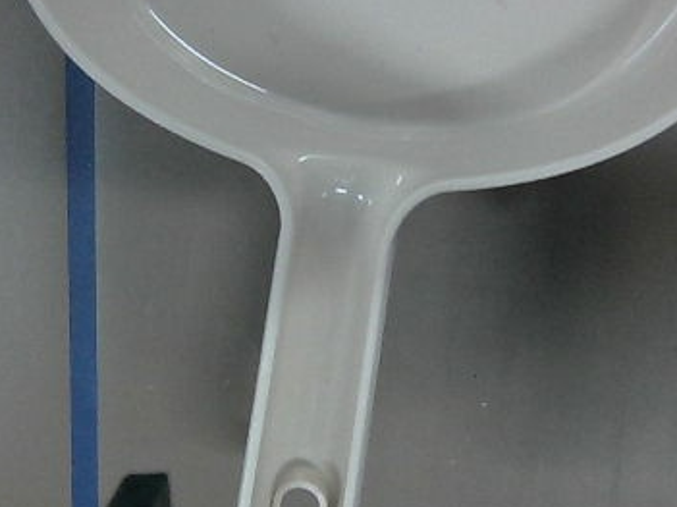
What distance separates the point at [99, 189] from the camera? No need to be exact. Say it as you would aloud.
twelve inches

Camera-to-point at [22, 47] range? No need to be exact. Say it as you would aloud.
twelve inches

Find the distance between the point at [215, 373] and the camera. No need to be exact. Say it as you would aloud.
twelve inches

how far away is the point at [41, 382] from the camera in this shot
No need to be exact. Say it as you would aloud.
thirteen inches

